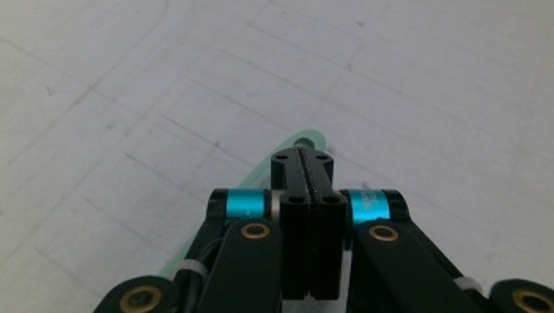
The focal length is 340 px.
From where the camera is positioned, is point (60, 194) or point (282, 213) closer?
point (282, 213)

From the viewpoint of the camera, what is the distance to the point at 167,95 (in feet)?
0.433

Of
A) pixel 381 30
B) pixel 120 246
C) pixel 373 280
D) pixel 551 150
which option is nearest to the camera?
pixel 373 280

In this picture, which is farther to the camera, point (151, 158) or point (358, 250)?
point (151, 158)

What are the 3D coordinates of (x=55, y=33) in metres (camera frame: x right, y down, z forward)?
(-0.096, -0.053, 0.145)

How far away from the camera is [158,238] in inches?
4.13

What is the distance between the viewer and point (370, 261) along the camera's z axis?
6.3cm

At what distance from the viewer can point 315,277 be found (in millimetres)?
79

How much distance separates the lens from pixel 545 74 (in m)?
0.149

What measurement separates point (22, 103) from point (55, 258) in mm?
65

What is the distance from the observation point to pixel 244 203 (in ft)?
0.263

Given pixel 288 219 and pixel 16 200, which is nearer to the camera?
pixel 288 219

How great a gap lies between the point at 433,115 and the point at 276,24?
0.078 metres

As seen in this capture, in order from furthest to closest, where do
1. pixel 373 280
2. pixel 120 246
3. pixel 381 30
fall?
pixel 381 30 > pixel 120 246 > pixel 373 280

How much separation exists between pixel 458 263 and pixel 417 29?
0.106 metres

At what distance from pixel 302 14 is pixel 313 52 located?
24 mm

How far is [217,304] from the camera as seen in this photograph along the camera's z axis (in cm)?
5.1

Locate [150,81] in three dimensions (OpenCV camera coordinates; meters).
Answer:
(-0.051, -0.030, 0.135)

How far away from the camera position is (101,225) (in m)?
0.106

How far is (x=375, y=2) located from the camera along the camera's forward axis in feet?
0.545

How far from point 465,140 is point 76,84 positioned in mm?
152

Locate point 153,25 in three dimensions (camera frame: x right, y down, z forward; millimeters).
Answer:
(-55, -58, 150)
